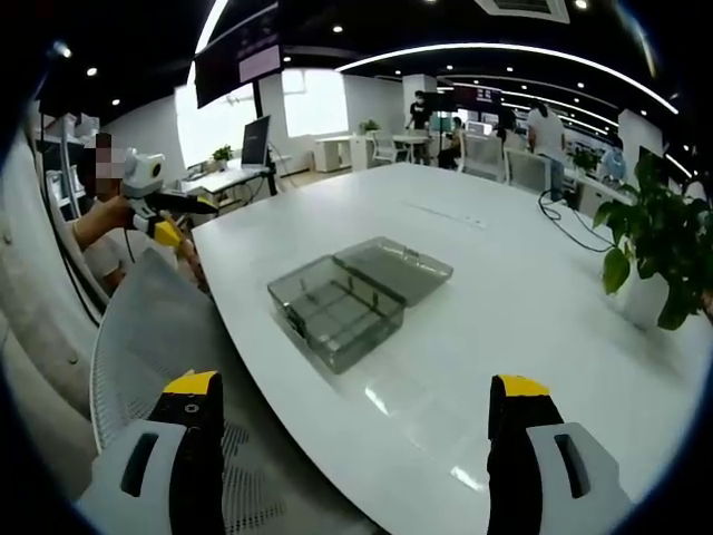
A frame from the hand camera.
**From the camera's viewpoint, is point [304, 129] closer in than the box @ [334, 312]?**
nope

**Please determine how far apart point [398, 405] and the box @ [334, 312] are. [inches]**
6.3

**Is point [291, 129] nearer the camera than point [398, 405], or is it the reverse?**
point [398, 405]

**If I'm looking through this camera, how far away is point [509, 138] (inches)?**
60.2

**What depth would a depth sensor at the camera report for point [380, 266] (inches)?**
14.5

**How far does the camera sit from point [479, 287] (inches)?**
13.8

